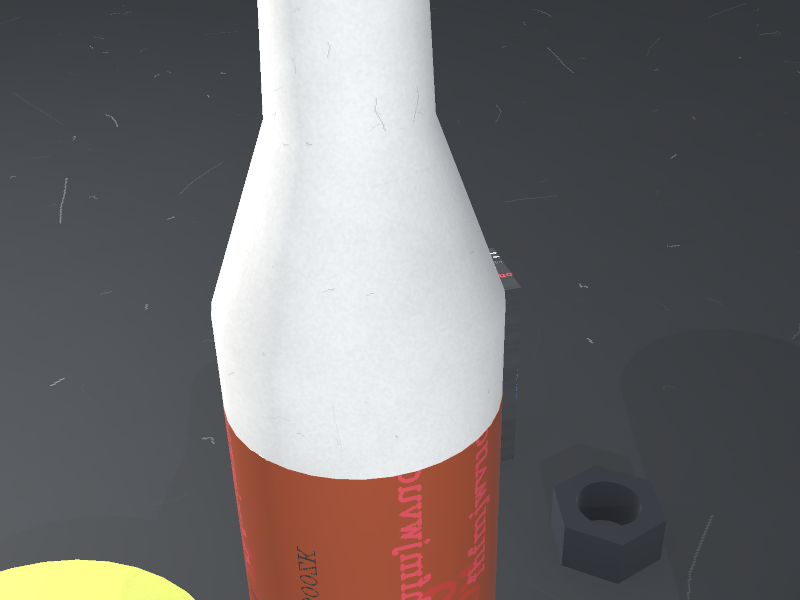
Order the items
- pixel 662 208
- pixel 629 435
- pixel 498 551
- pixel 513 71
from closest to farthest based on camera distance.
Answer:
pixel 498 551, pixel 629 435, pixel 662 208, pixel 513 71

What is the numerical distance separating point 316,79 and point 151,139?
1.591 feet

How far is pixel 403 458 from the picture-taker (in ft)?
0.660

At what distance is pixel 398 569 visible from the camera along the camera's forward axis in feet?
0.709

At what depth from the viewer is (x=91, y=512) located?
0.362m

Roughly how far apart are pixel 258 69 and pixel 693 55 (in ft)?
1.007

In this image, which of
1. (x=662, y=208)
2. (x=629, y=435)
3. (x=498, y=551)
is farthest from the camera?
(x=662, y=208)

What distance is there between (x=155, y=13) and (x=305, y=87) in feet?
2.404

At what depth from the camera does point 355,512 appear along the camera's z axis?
0.678ft

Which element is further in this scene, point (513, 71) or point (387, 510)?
point (513, 71)

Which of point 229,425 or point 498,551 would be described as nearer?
point 229,425

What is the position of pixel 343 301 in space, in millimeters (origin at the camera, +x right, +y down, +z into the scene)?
(-10, 0, 187)

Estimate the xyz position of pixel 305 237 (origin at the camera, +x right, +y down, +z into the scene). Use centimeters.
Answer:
(-1.7, -1.1, 18.6)

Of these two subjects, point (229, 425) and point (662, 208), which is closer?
point (229, 425)

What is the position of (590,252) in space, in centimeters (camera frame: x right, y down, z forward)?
(9.2, -2.3, 50.8)

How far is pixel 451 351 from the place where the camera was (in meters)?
0.195

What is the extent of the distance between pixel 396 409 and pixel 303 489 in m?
0.028

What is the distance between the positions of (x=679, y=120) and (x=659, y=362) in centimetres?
26.2

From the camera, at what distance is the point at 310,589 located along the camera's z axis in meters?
0.221

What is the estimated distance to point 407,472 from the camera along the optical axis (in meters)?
0.203

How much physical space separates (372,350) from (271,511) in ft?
0.157

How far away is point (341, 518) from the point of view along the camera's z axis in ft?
0.682

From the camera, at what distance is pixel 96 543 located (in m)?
0.349
